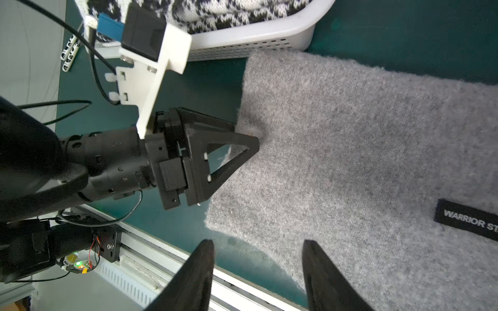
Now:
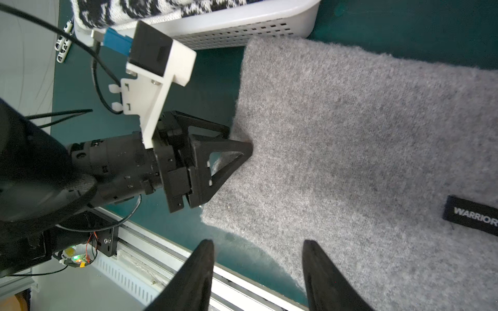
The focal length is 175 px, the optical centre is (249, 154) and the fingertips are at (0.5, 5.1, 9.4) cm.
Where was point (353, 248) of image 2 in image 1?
[351, 249]
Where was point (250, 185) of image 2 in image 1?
[251, 190]
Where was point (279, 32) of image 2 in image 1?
[279, 45]
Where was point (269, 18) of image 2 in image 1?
[270, 37]
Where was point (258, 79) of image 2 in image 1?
[259, 89]
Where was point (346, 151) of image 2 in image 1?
[343, 157]
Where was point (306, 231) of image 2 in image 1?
[306, 234]
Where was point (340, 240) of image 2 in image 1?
[339, 242]
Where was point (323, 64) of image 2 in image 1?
[320, 76]
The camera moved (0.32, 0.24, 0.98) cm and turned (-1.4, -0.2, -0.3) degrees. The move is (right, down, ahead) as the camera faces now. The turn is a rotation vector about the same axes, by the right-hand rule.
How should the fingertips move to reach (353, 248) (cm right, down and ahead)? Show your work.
Same point in image 1: (351, 249)
Lens distortion: small
Corrected for the turn = (351, 249) rotated by (1.4, 0.2, 0.3) degrees = (350, 244)
Shift in y = 244 - 248 = -4 px, too small to triangulate
Estimated depth ≈ 16.8 cm
Right of the camera ≈ 10.1 cm
Down from the camera ≈ 8.5 cm
Offset = (right, down, depth) - fingertips = (10.1, 8.5, 16.8) - (0.5, 5.1, 9.4) = (9.6, 3.4, 7.4) cm
Is that point where the fingertips would close? no
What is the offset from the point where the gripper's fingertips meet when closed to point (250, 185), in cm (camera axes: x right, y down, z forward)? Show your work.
Same point in image 1: (251, 190)
Lens distortion: small
Corrected for the turn = (251, 190) rotated by (1.4, 0.2, 0.3) degrees = (251, 186)
Shift in x = 251 - 250 = 1 px, too small to triangulate
Estimated depth ≈ 21.4 cm
Right of the camera ≈ 0.1 cm
Down from the camera ≈ 3.6 cm
Offset = (right, down, depth) - fingertips = (0.1, 3.6, 21.4) - (0.5, 5.1, 9.4) = (-0.4, -1.5, 12.0) cm
Is that point where the fingertips would close? no
